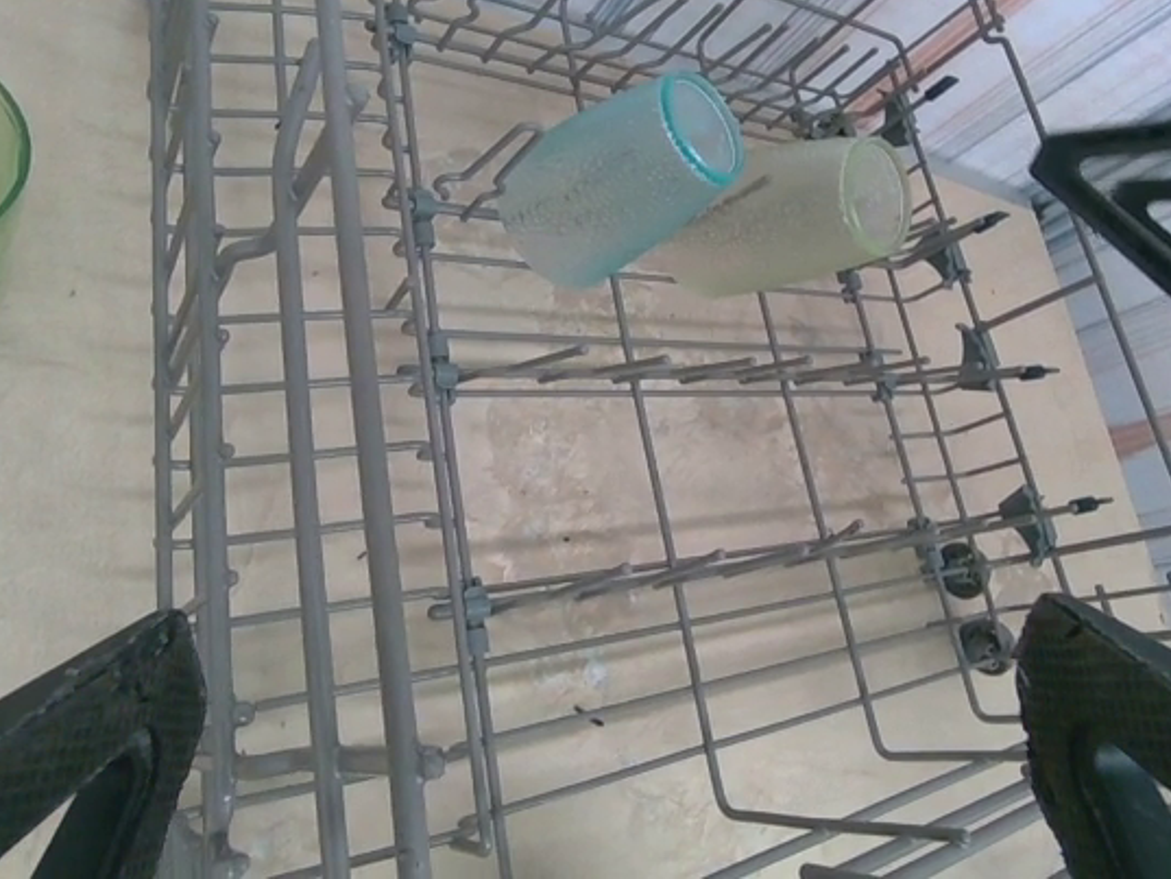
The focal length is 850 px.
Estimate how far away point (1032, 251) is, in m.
0.824
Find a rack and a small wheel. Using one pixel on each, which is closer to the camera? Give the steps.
Rack: pixel (520, 550), depth ≈ 40.8 cm
Small wheel: pixel (984, 640), depth ≈ 53.2 cm
Comparison: 40.8 < 53.2
Closer: rack
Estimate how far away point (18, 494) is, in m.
0.309
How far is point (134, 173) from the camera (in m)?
0.377
